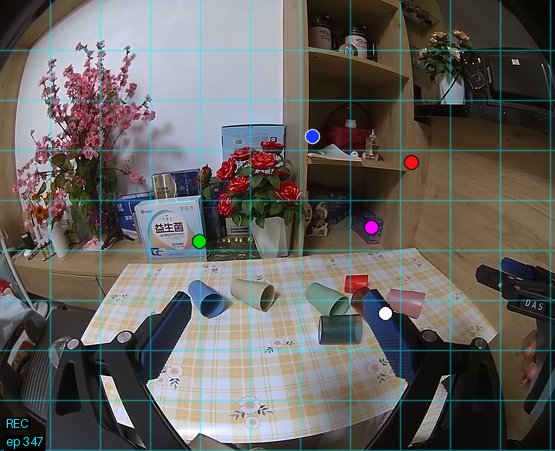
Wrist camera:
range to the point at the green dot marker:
0.788 m
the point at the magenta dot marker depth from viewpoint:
0.877 m
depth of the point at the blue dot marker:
0.899 m
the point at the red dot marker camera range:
0.669 m
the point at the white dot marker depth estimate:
0.085 m
